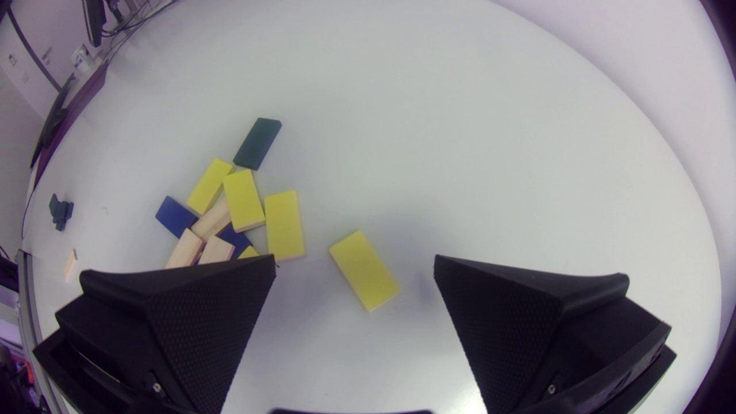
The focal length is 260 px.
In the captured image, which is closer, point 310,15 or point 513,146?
point 513,146

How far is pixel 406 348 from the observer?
121 millimetres

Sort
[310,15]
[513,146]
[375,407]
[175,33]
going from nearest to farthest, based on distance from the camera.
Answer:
[375,407] < [513,146] < [310,15] < [175,33]

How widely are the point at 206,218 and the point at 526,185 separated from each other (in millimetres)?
219

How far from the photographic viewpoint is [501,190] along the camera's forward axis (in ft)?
0.506

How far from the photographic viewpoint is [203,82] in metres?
0.232

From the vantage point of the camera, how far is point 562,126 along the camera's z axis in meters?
0.172

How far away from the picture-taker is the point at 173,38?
320 mm

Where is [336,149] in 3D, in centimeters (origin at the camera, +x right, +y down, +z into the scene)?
(-1.4, -3.0, 17.6)

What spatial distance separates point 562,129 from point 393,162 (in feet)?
0.516

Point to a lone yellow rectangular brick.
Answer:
[363, 270]

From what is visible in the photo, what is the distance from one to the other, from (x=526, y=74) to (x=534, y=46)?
75mm

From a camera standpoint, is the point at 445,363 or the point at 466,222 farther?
the point at 466,222

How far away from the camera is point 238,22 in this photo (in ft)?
0.953

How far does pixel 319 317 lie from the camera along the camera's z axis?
13.2 centimetres

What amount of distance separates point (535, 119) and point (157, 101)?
397 millimetres

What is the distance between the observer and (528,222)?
143 millimetres

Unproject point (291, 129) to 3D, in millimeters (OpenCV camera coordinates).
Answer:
(-49, -48, 187)
